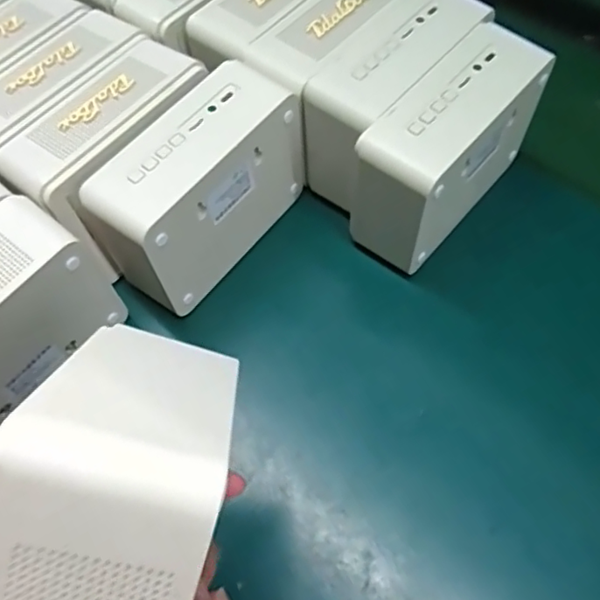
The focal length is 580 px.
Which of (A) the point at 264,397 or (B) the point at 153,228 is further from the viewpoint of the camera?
(A) the point at 264,397

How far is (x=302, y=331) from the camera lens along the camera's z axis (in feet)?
1.299

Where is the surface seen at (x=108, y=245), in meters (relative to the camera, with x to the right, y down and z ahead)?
(-0.128, -0.036, 0.388)

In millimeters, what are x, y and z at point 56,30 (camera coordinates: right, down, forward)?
(-166, -184, 396)

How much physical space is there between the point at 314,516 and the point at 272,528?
25 mm

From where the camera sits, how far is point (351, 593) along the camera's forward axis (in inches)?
12.41

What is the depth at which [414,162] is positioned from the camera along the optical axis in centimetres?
32.6

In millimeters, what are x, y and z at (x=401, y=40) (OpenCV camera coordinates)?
(65, -166, 371)

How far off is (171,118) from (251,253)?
11.1 cm

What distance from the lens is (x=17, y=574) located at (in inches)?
5.30

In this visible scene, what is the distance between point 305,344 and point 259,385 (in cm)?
4.4

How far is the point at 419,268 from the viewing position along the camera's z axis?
1.342 ft

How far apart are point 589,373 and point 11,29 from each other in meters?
0.448

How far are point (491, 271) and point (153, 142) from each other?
24.1 cm

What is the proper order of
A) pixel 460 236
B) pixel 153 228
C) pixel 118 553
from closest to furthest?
pixel 118 553, pixel 153 228, pixel 460 236

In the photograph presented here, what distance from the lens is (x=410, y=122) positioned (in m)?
0.337

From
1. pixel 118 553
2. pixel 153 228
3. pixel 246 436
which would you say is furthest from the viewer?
pixel 246 436

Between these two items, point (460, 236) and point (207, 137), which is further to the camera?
point (460, 236)

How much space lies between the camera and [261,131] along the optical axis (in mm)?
351

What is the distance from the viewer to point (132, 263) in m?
0.414

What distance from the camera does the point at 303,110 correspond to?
0.376 meters

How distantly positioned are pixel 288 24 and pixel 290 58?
0.107ft

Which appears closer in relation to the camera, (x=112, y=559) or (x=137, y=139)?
(x=112, y=559)
